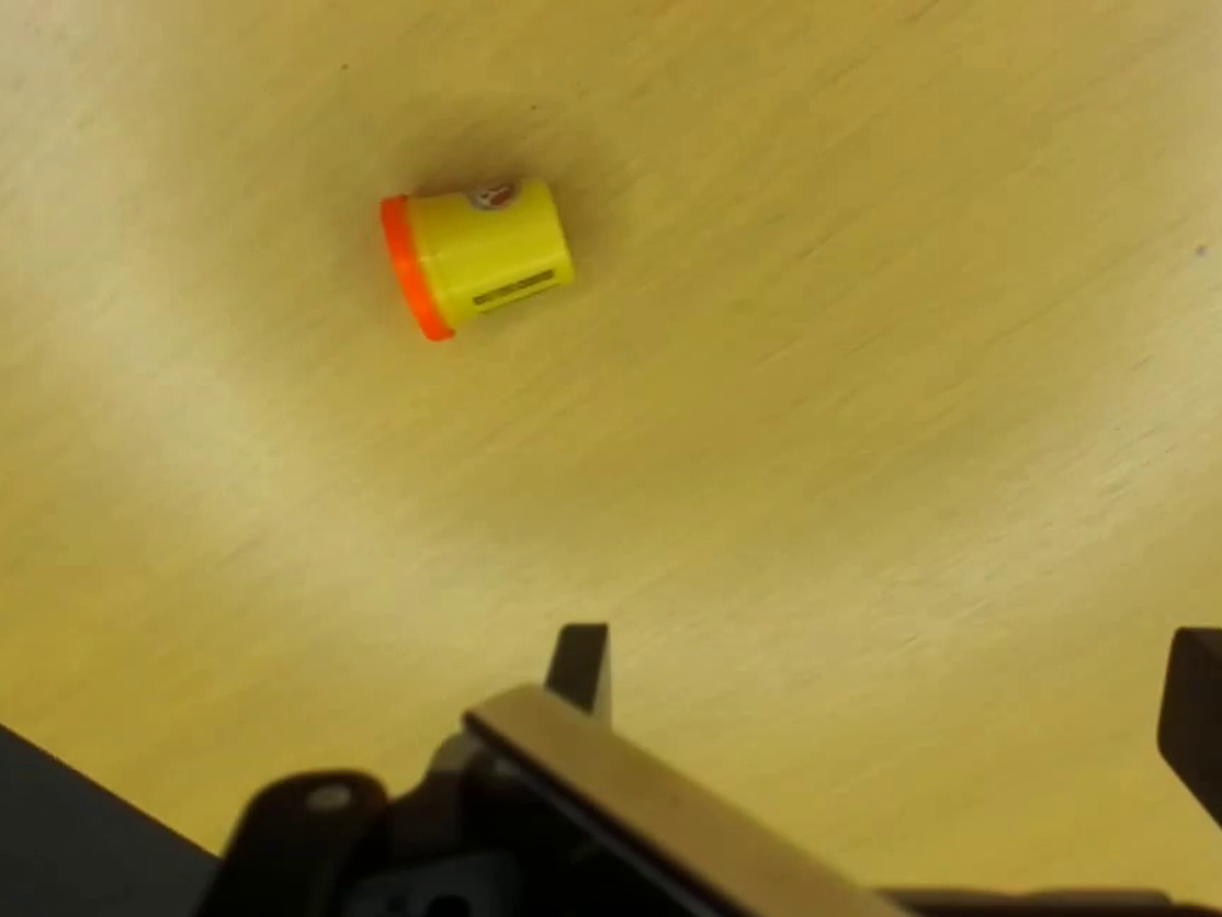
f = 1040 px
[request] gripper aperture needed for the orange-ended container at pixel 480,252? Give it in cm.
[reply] 3.9 cm
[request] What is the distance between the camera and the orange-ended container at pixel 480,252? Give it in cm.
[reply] 34.3 cm
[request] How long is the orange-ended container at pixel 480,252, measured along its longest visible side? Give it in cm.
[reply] 5.6 cm
